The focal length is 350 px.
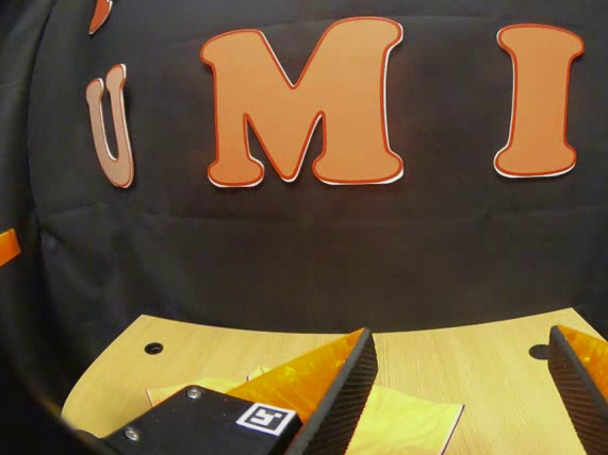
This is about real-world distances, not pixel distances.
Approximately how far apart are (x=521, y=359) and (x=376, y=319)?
0.999 ft

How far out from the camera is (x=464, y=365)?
54.9 centimetres

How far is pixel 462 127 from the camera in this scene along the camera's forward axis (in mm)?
469

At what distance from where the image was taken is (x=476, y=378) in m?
0.503

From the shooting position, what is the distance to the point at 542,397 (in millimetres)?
405

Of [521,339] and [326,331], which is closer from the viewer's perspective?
[521,339]

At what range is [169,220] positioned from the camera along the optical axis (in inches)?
27.00

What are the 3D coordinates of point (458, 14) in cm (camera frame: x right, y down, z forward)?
(20.2, -37.1, 39.1)

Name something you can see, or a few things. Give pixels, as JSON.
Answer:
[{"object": "bare table", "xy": [504, 452]}]

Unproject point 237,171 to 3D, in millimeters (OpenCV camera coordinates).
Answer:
(-119, -103, 589)

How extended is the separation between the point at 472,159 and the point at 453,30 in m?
0.244

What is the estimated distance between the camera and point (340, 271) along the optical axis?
64.2 cm

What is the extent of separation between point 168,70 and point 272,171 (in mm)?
304

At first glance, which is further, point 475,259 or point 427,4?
point 475,259

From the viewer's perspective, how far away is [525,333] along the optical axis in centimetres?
58.6

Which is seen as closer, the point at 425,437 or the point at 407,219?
the point at 425,437

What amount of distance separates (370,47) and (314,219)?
0.333 metres

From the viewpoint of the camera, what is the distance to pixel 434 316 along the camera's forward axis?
2.153 ft
